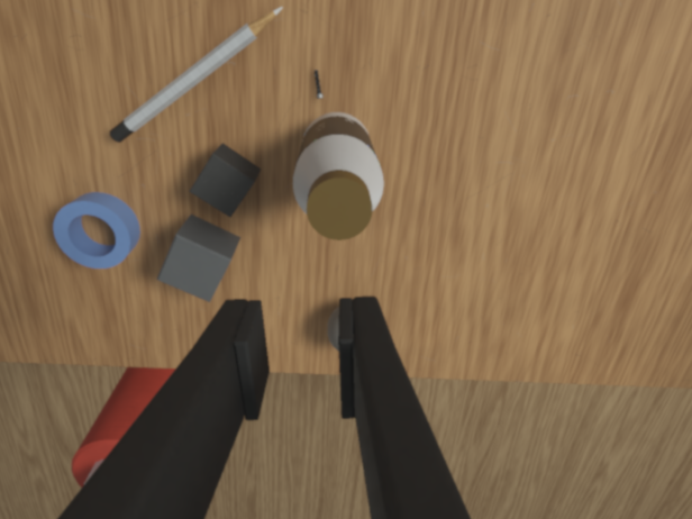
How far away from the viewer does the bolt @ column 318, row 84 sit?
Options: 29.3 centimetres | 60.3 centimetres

29.3 centimetres

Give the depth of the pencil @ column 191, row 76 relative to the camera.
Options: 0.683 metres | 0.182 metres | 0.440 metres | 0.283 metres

0.283 metres

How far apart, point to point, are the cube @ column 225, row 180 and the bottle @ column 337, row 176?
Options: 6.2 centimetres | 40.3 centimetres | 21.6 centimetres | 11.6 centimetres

11.6 centimetres

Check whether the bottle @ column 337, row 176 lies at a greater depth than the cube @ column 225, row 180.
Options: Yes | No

No

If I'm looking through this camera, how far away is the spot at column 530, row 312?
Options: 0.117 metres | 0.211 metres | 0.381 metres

0.381 metres

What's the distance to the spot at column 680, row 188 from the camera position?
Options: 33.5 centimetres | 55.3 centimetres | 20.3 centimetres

33.5 centimetres

